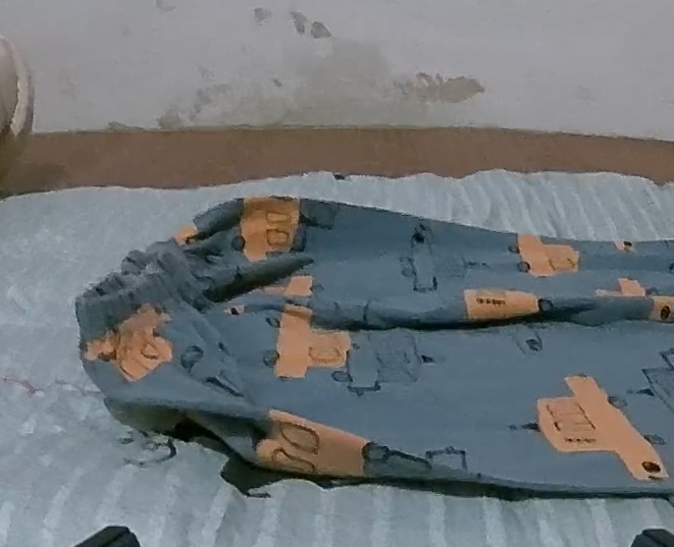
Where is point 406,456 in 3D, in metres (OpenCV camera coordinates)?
(0.024, 0.063, 0.256)

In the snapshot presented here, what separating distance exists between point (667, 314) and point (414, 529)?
258 millimetres

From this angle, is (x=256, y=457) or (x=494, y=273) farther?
(x=494, y=273)

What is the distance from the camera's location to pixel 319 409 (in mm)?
318

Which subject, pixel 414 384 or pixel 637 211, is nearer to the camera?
pixel 414 384

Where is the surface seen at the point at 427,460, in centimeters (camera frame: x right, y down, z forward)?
(3.3, 6.9, 27.3)

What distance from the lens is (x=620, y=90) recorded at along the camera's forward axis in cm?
152.0

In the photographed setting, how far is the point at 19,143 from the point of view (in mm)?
987

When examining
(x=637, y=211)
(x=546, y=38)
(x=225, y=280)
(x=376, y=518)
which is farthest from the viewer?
(x=546, y=38)

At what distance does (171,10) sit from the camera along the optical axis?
1.55 m

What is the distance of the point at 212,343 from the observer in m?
0.35

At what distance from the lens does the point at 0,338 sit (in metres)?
0.44

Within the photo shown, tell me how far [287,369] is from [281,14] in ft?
4.32

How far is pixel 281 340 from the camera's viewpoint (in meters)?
0.39

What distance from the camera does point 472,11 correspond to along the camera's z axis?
1499 millimetres

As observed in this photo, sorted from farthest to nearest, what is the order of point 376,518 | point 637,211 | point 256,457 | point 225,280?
point 637,211, point 225,280, point 256,457, point 376,518

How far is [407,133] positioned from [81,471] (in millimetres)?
1260

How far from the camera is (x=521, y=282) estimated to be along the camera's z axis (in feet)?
1.62

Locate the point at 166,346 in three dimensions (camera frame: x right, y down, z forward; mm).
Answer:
(-77, 32, 336)

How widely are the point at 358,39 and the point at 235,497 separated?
1407 millimetres

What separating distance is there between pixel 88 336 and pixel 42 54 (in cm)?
147.8

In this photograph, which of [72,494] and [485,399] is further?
[485,399]

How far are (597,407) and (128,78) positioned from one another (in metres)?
1.49
